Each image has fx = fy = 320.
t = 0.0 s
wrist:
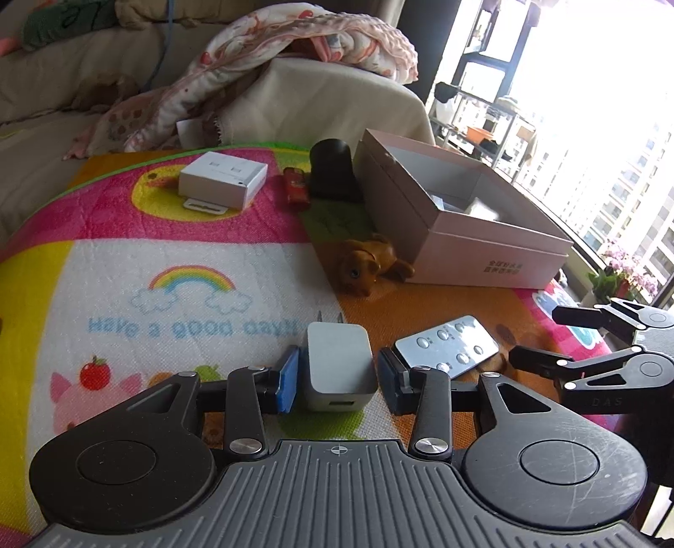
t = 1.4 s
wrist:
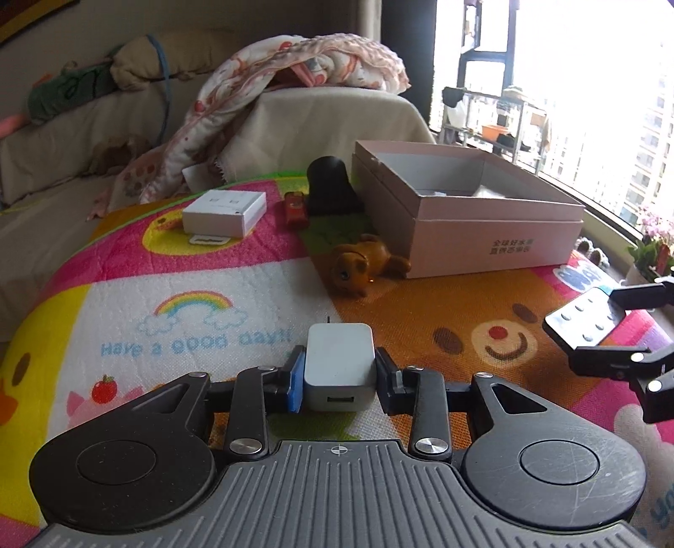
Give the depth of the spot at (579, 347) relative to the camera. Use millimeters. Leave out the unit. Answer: 137
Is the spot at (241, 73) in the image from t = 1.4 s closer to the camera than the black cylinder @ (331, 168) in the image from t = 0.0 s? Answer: No
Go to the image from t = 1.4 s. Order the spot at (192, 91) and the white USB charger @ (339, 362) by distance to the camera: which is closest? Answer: white USB charger @ (339, 362)
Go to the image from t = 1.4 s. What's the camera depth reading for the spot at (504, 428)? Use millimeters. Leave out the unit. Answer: 62
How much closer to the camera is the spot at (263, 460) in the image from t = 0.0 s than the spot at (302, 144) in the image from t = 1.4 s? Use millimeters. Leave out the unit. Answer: 384
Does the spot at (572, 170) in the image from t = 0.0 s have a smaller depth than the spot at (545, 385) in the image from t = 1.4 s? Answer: No
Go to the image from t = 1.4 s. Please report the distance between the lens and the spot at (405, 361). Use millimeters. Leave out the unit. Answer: 175
